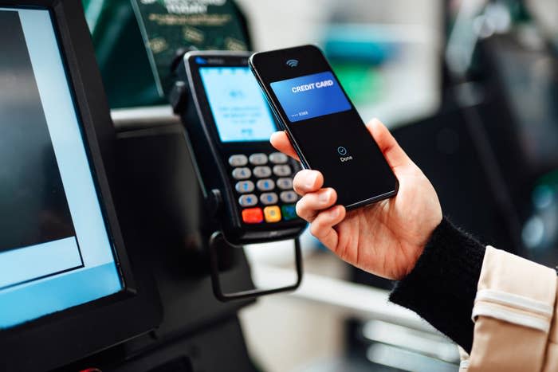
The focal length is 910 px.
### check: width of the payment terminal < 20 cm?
Yes.

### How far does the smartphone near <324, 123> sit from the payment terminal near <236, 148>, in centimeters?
7.3

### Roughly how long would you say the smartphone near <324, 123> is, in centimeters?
14.2

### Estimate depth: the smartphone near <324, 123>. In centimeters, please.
70.9

